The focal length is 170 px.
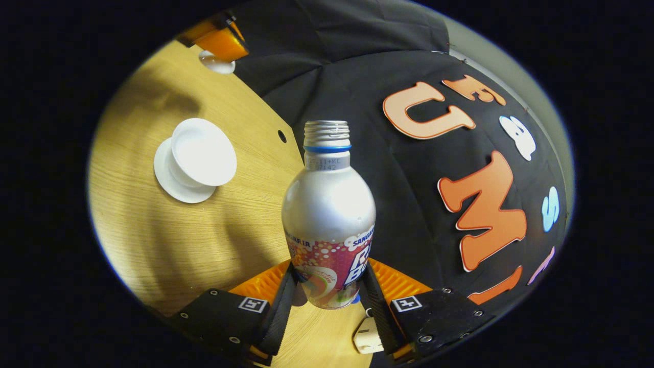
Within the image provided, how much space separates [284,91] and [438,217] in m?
0.745

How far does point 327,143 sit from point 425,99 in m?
0.576

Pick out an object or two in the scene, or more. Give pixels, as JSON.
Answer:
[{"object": "tilted silver water bottle", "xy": [328, 214]}, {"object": "open white teacup", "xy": [203, 152]}]

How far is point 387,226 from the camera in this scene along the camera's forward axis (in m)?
0.435

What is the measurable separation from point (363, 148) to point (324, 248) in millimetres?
459

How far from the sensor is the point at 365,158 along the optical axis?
49.1 centimetres

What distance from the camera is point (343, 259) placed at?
86mm

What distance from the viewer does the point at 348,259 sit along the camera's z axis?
87 millimetres

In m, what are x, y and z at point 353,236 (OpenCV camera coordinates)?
(0.013, 0.028, 0.081)

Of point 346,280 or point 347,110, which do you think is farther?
point 347,110

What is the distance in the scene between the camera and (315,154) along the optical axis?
8.0 centimetres

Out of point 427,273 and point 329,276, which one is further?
point 427,273

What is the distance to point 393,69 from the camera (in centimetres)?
42.1

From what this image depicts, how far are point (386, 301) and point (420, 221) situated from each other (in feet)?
1.286

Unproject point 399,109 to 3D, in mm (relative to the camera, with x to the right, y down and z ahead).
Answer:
(228, -288, 439)

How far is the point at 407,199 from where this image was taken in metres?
0.424

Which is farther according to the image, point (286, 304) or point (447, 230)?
point (447, 230)

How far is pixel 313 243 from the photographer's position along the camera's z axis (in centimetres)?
8.0
